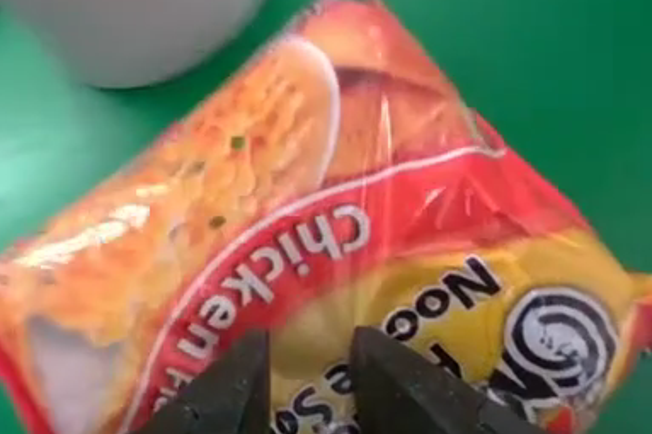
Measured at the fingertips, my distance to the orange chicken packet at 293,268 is 0.017 m.
